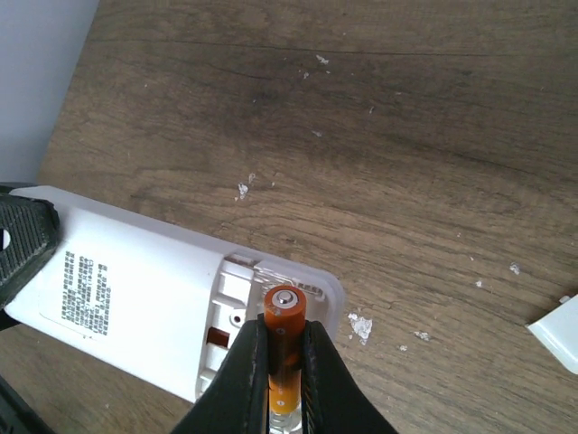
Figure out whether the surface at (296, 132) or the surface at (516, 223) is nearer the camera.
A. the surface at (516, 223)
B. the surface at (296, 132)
A. the surface at (516, 223)
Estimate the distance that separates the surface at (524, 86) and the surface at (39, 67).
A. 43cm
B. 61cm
B. 61cm
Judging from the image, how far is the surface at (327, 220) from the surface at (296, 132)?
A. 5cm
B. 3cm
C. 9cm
C. 9cm
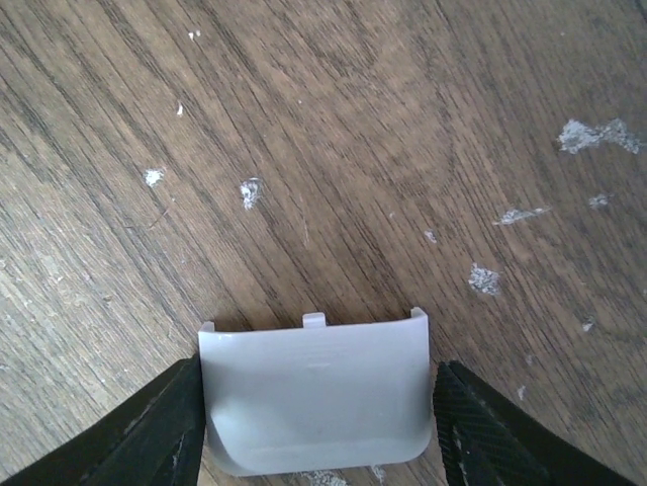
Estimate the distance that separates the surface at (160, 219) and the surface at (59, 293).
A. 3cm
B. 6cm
A. 3cm
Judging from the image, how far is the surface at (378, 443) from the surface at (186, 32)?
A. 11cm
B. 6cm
A. 11cm
